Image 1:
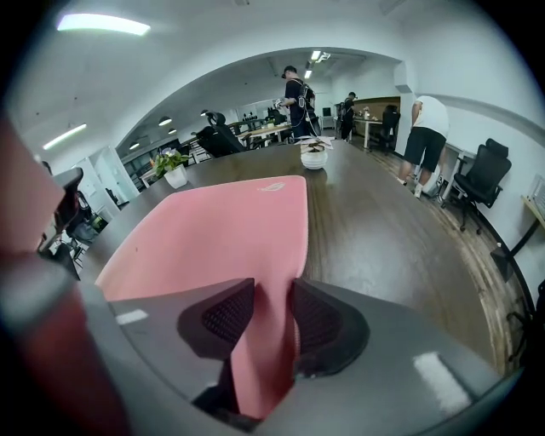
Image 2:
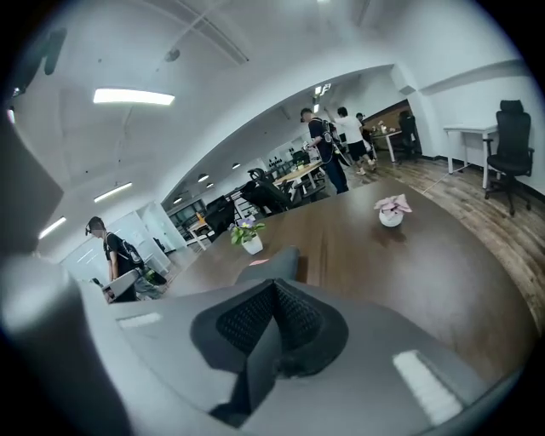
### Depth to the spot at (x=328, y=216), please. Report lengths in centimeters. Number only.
48.5

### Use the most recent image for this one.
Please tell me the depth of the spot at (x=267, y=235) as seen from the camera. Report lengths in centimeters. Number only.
60.0

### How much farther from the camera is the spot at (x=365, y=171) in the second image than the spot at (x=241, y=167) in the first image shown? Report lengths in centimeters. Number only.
238.3

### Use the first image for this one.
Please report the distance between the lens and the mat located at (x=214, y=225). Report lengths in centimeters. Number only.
19.4

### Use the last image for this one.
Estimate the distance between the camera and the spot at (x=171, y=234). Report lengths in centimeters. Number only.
434.9

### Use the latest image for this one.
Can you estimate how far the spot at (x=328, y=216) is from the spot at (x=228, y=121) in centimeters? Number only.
295.9

